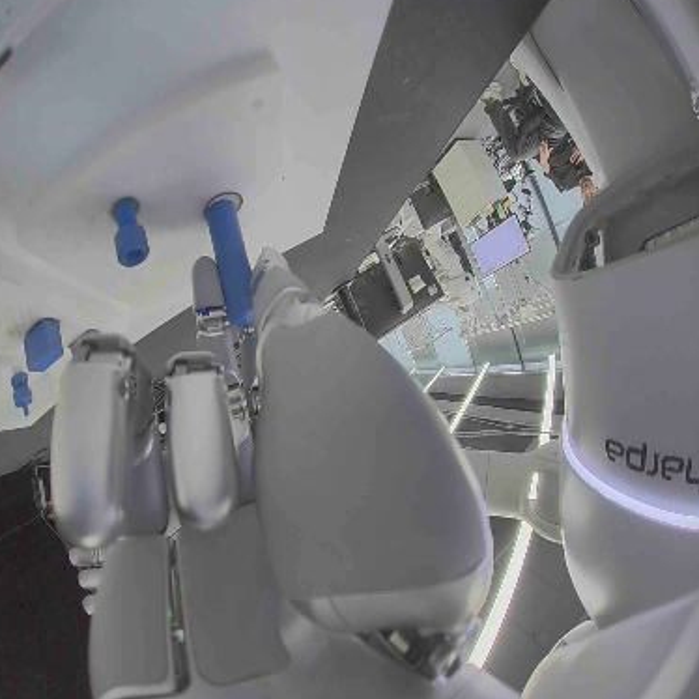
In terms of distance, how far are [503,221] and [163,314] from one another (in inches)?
116.89

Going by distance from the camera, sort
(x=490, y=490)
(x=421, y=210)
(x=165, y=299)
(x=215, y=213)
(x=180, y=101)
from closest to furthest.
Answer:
(x=180, y=101) → (x=215, y=213) → (x=165, y=299) → (x=490, y=490) → (x=421, y=210)

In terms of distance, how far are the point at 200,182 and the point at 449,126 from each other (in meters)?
0.211

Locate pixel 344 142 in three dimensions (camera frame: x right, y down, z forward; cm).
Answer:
(0.0, -10.3, 13.9)

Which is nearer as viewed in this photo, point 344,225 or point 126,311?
point 126,311

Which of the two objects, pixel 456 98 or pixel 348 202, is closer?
pixel 456 98

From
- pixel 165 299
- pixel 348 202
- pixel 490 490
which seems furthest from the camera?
pixel 490 490

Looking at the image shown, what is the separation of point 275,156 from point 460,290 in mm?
3676

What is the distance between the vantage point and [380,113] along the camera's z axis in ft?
0.427

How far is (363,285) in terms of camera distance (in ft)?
4.430

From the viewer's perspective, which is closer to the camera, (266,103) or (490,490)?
(266,103)

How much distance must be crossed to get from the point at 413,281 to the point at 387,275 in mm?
169

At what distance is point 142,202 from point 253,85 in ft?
0.195

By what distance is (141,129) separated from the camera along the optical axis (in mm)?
51

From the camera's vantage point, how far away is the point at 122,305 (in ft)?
0.392

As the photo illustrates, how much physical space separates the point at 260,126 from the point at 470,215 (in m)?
2.546

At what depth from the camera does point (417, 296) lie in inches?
53.02

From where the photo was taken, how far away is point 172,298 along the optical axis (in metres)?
0.162

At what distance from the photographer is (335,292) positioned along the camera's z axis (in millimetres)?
561

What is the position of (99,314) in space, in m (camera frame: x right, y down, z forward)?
(-0.155, -0.017, 0.107)

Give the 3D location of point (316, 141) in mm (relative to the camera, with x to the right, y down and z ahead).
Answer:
(-15, -93, 122)

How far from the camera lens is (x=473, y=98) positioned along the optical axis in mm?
160

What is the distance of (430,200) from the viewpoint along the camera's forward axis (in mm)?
2287
